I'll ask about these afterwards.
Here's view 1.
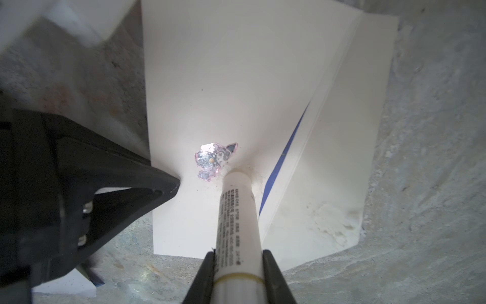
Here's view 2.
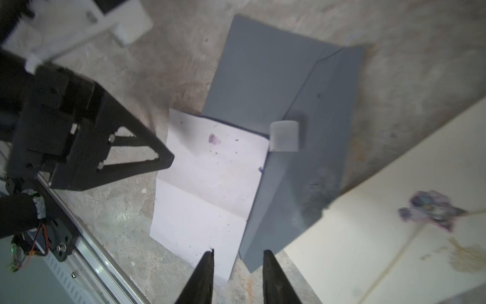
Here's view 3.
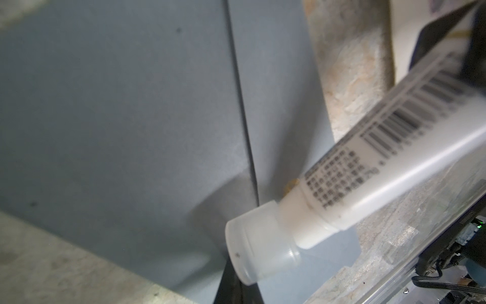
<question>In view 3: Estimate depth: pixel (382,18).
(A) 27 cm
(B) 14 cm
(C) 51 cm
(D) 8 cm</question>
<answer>D</answer>
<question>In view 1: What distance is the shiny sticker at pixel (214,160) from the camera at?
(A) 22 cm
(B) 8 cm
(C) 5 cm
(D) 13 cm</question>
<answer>D</answer>
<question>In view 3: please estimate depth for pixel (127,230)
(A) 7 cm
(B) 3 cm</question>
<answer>A</answer>
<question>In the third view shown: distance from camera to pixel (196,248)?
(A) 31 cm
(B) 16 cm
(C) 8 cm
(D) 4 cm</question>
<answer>C</answer>
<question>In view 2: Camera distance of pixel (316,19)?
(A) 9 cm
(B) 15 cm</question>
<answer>B</answer>
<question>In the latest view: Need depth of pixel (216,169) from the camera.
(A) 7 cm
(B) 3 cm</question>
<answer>A</answer>
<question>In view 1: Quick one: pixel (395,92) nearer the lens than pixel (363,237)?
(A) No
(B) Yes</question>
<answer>B</answer>
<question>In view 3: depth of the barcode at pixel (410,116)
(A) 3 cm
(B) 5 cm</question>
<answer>B</answer>
